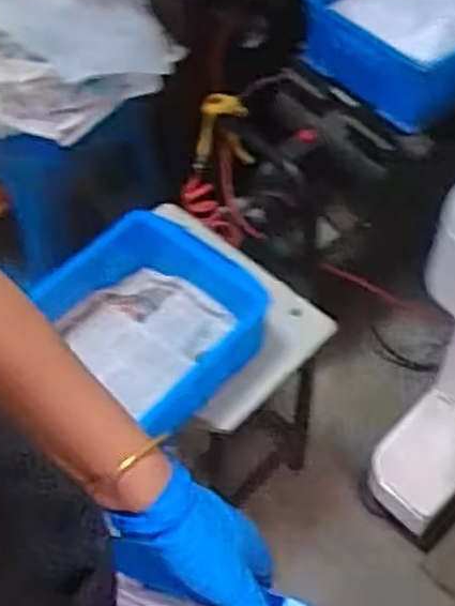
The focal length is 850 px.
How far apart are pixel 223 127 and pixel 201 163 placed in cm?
10.5

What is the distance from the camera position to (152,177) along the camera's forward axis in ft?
5.008

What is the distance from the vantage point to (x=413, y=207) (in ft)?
4.565

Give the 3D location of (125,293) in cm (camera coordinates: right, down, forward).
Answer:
(-13.8, -1.3, 116.4)

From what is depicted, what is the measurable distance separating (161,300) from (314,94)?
0.430 meters

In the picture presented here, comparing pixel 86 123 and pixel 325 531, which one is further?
pixel 325 531

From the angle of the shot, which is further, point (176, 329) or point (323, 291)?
point (323, 291)

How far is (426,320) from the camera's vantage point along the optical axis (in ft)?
5.372

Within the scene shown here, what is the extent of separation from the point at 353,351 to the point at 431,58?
540 mm

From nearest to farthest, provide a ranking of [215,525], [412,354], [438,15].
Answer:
[215,525]
[438,15]
[412,354]

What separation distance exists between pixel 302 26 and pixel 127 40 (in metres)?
0.268

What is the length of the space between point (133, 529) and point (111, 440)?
2.13 inches

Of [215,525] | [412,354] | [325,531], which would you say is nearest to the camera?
[215,525]

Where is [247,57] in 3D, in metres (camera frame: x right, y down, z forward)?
(0.032, -0.391, 1.332)

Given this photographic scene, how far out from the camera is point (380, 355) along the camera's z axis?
1.577m

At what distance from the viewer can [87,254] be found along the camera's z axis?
1161mm

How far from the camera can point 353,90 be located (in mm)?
1283

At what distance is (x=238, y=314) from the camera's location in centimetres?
111.9

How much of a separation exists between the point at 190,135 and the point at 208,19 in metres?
0.199

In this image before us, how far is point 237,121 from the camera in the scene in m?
1.310

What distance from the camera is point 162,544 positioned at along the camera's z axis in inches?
19.53

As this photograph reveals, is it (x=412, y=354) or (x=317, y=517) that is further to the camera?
(x=412, y=354)

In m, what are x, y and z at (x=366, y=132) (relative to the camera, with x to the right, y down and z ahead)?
(0.215, -0.264, 1.294)
